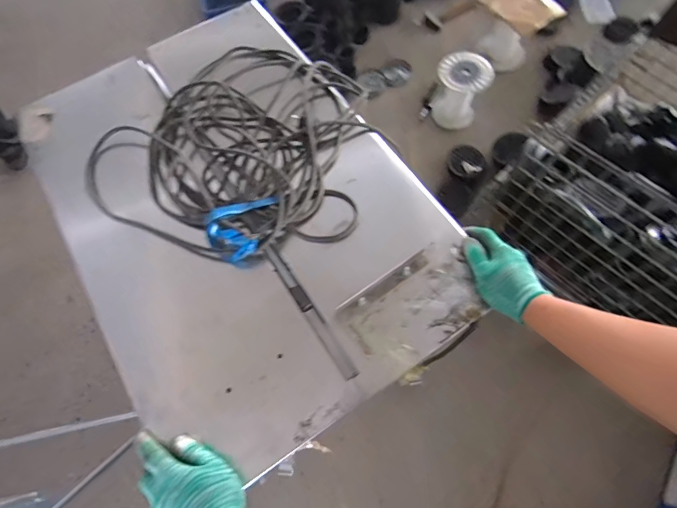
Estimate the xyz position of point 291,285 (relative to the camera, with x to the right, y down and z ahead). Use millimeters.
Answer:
(-71, 47, 568)

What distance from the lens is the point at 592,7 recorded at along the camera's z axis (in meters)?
1.689

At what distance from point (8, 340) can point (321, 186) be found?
4.456ft

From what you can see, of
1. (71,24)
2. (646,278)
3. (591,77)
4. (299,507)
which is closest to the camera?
(646,278)

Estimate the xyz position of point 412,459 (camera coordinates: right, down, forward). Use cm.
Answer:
(22.4, 62.2, 114.2)

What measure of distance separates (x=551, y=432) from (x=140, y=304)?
1153 millimetres

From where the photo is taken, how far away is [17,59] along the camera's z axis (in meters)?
1.914

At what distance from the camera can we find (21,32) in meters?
1.916

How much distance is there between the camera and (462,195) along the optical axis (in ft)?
4.492

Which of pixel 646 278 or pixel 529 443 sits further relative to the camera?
pixel 529 443

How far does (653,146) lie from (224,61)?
1.177 metres

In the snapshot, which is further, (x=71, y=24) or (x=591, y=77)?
(x=71, y=24)

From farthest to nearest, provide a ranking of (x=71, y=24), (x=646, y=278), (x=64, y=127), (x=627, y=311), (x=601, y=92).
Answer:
(x=71, y=24), (x=601, y=92), (x=627, y=311), (x=646, y=278), (x=64, y=127)

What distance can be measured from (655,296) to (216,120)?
99.3 centimetres

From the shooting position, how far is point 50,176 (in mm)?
630

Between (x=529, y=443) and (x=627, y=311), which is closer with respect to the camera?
(x=627, y=311)

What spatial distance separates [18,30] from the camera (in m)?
1.907

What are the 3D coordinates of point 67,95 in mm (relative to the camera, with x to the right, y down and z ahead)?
(-519, -304, 722)

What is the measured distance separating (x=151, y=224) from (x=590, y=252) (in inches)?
37.65

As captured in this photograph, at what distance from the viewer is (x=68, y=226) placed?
1.920 feet

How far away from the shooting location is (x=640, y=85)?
1218 mm

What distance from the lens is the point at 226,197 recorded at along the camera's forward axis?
24.37 inches

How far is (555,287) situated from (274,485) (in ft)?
3.248
